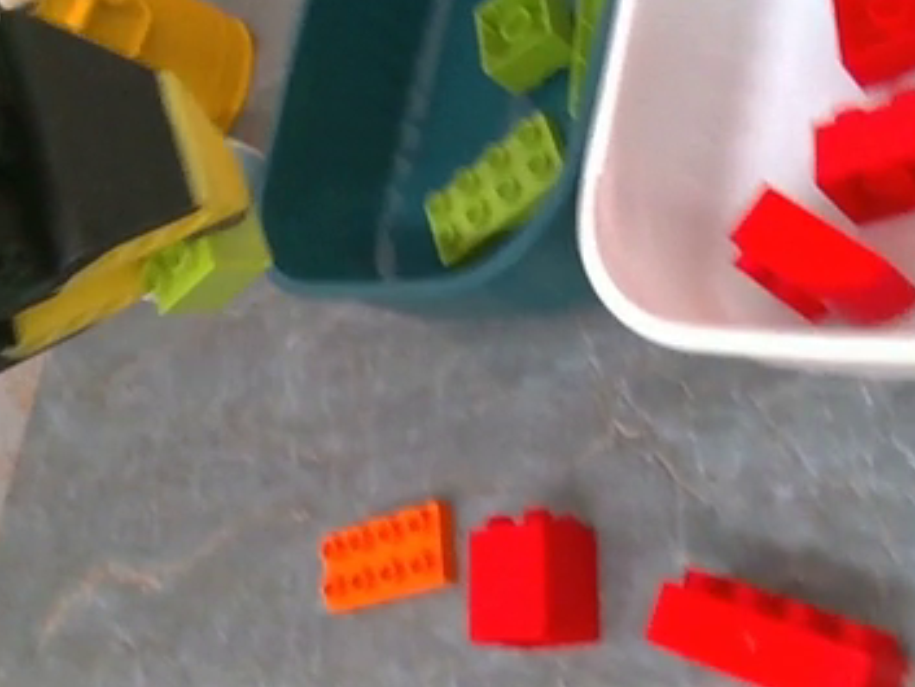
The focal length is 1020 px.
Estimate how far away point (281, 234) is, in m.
0.404
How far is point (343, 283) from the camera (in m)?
0.355
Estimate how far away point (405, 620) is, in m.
0.395
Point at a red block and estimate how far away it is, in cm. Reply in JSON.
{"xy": [532, 579], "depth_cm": 32.0}
